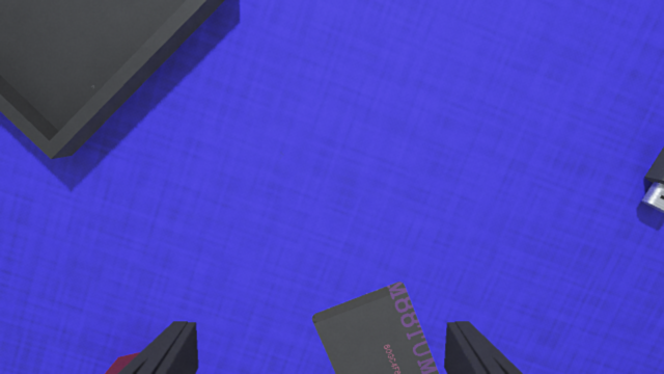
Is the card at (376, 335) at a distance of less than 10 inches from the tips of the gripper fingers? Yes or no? yes
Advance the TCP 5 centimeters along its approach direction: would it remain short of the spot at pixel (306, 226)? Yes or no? yes
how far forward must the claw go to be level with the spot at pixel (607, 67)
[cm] Approx. 10.5 centimeters.
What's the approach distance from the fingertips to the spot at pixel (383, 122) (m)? 0.105 meters or so.
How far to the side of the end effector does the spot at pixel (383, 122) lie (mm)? Roughly 31 millimeters to the right for the spot at pixel (383, 122).
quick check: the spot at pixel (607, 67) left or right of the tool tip From what I can see, right.
